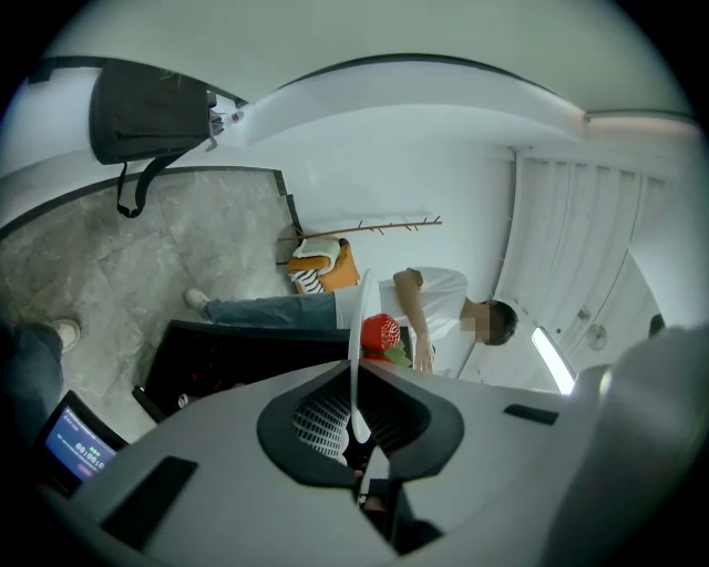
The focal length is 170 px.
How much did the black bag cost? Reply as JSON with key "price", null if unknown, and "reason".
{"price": null, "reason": "The photo can't show what the bag cost."}
Looking at this photo, what's the depth of the point near (356,333)?
Depth: 0.110 m.
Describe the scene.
A fisheye view, turned sideways, shows a white-walled room with a grey floor. A person in a white top stands by a dark surface, near a red object with something green beside it. A black bag, a wooden rack and a lit screen are also in view.
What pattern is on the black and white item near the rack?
Stripes
What's the depth to the point at (356,185)?
1.572 m.
